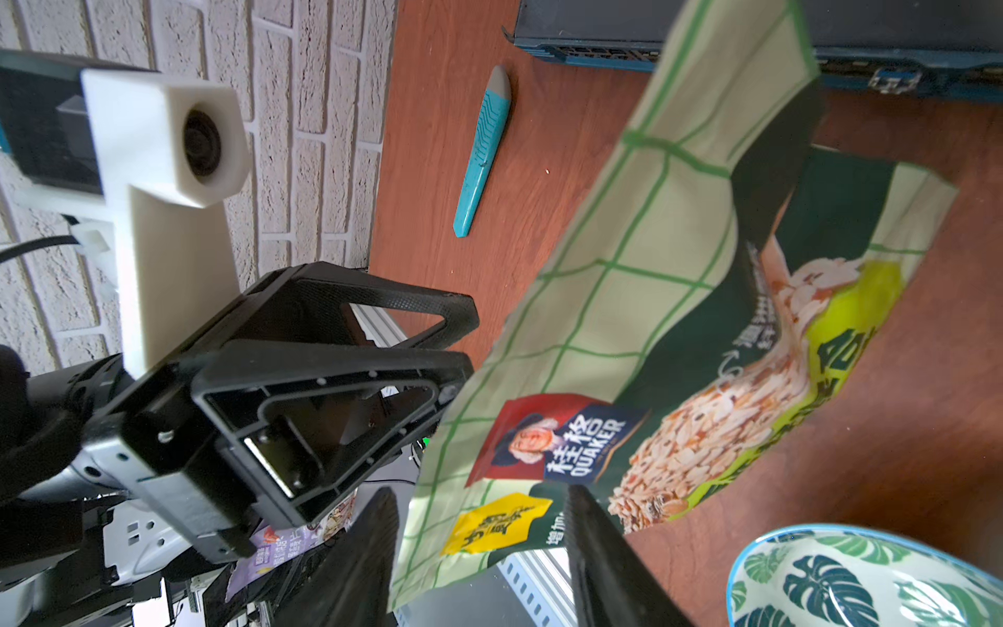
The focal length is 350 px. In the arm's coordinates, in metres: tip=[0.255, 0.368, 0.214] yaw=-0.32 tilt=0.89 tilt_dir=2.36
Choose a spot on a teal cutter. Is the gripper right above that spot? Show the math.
Teal cutter: pixel (496, 101)
Going straight down, the gripper lands at: (541, 475)
Gap right in the picture: about -0.188 m
Gap up in the picture: about 0.205 m
Picture right, in the arm's axes = (cos(yaw), sin(yaw)) = (cos(-0.32), sin(-0.32)) = (0.949, -0.315)
Picture up, in the arm's axes = (-sin(yaw), cos(yaw)) = (0.315, 0.949)
Move = gap right * picture right + gap up * picture up = -0.188 * (0.949, -0.315) + 0.205 * (0.315, 0.949) = (-0.114, 0.254) m
Goal = tip + move = (0.255, 0.368) + (-0.114, 0.254) = (0.141, 0.622) m
Length of the move = sqrt((-0.114)^2 + 0.254^2) = 0.278 m
Lined up (within 0.02 m)? 0.278 >= 0.02, so no
